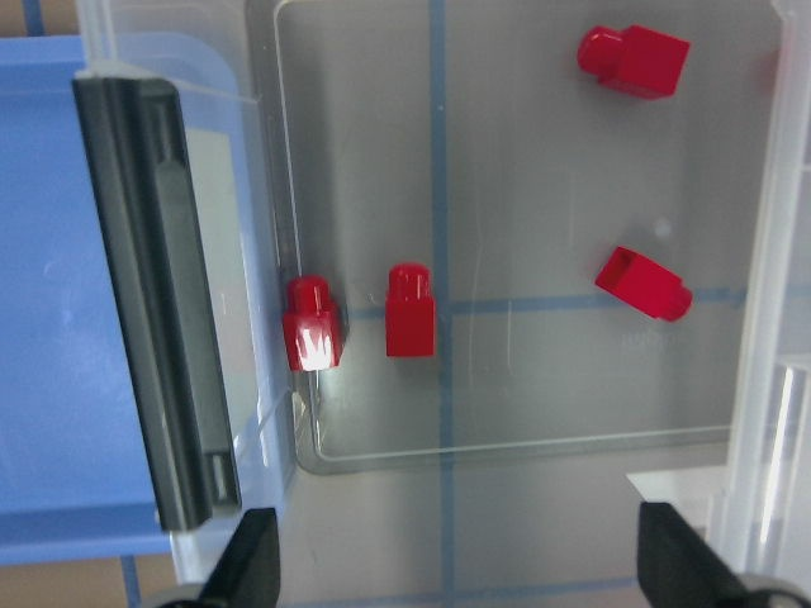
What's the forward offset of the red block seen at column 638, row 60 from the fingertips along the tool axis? approx. 200 mm
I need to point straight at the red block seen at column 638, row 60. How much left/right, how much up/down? right by 118 mm and up by 178 mm
